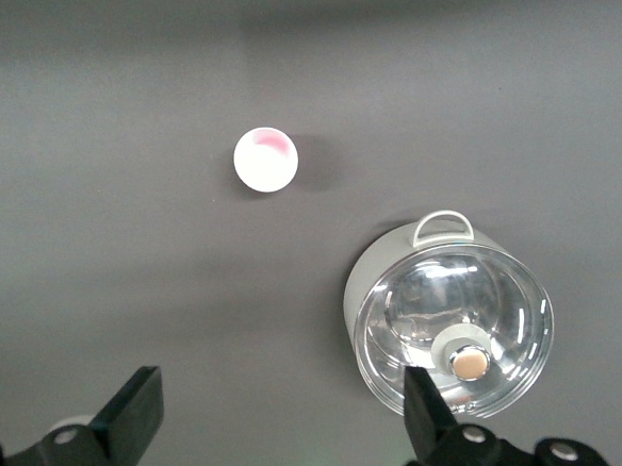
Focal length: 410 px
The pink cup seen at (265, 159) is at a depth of 22 in.
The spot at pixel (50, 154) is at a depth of 22 in.
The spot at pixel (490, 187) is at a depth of 23 in.
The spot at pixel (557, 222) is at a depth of 24 in.
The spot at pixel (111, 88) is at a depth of 22 in.
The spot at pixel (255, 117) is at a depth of 22 in.
